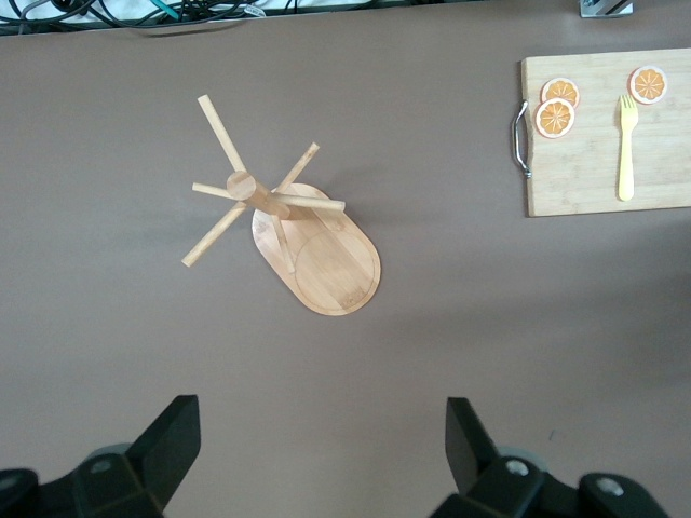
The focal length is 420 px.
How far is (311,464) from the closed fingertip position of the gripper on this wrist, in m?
0.549

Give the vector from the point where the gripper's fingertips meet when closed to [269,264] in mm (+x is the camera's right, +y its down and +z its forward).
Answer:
(-110, -60, 468)

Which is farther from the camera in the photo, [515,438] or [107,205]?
[515,438]

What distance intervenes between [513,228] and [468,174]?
11.0 centimetres

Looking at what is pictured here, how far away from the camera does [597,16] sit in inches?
25.00

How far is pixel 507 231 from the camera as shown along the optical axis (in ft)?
2.125

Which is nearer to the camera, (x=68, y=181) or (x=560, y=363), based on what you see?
(x=68, y=181)

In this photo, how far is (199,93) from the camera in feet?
2.029

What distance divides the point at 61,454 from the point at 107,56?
1.975ft

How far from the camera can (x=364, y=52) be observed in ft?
2.055

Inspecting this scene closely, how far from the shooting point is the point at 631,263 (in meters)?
0.659

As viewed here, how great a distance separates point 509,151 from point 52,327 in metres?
0.742

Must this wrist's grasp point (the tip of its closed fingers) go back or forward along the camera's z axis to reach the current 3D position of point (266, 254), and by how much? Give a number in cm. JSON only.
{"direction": "forward", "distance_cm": 46.3}

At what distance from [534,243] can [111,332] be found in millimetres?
662

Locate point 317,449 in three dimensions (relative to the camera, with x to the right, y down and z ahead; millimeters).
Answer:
(-48, 289, 649)

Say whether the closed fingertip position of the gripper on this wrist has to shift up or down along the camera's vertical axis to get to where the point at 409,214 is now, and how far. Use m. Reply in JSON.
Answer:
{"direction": "up", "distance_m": 0.138}

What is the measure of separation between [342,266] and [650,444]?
1.894 feet

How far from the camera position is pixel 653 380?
669mm

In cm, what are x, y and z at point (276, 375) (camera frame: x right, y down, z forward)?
(-11.0, 17.1, 64.1)

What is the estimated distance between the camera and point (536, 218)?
64.9 cm

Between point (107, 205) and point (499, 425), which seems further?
point (499, 425)

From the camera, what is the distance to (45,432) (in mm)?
629

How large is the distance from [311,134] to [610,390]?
2.039 feet

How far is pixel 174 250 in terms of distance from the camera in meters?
0.626

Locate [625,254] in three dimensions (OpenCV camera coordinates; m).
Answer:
(0.439, -0.015, 0.658)
